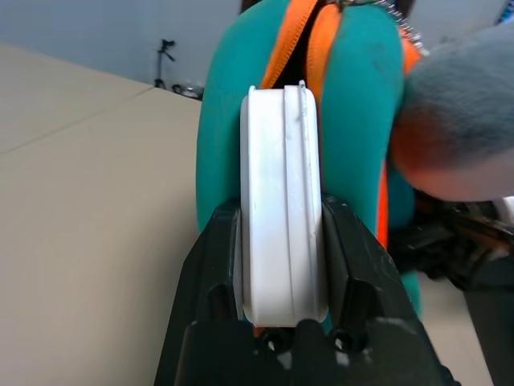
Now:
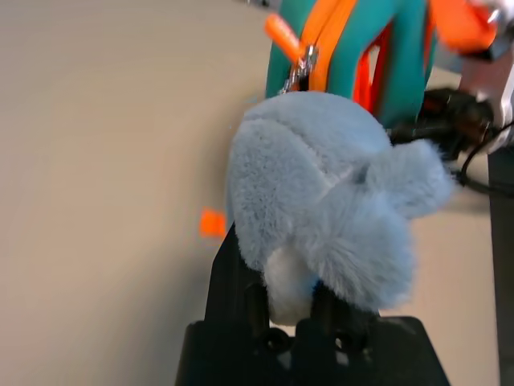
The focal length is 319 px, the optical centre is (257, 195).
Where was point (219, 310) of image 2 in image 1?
on the gripper
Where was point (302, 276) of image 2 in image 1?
moved
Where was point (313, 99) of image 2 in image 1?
moved
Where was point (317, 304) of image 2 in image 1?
on the gripper
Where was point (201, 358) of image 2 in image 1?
on the gripper
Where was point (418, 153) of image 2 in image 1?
moved
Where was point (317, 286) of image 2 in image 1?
on the gripper
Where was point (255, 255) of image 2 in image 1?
moved
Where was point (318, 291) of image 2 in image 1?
on the gripper
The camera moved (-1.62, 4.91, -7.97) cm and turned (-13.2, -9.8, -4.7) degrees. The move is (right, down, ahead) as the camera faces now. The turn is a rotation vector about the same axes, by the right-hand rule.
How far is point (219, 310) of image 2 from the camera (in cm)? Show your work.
Match in image 1: it moves with the camera, so can't triangulate
Depth by eye ≈ 7.8 cm
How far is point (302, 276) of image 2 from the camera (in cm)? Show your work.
Match in image 1: it moved, so can't triangulate
Depth by eye ≈ 8.1 cm
